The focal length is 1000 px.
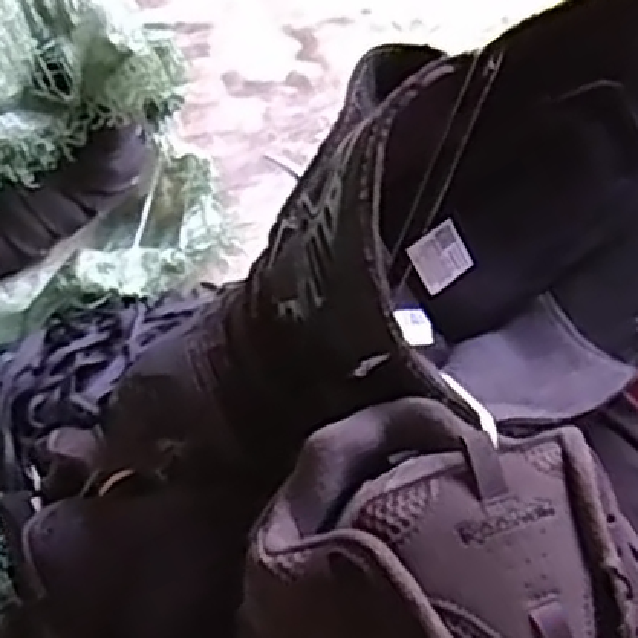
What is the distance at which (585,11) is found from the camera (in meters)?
0.450

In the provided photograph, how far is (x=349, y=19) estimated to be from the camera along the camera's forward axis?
138.0 centimetres

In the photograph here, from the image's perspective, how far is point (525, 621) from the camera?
0.303 m

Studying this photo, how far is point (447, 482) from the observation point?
1.062 ft

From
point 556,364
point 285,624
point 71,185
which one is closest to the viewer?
point 285,624

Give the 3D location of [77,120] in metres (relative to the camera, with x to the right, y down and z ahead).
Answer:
(-0.227, -0.186, 0.952)

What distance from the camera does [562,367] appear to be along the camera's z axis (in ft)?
1.431

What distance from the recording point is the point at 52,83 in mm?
927

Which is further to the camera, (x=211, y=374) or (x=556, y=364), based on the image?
(x=211, y=374)

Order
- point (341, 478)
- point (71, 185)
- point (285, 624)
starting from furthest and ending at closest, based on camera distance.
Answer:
point (71, 185), point (341, 478), point (285, 624)

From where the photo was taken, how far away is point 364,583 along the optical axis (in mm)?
306

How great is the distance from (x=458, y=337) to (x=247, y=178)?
2.597 ft

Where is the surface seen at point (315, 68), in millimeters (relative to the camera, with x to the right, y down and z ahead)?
(-4, -328, 1326)

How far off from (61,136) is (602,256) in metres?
0.632

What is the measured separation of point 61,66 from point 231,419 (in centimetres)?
53.4

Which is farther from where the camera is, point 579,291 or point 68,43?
point 68,43

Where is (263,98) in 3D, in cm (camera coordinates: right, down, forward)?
(-7.1, -28.4, 131.0)

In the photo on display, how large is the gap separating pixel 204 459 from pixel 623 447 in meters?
0.207

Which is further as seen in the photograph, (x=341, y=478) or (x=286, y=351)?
(x=286, y=351)

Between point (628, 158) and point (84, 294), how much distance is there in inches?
23.01

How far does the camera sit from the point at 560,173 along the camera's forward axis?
1.521ft

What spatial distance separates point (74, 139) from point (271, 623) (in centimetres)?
72.3

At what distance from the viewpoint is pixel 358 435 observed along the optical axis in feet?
1.204
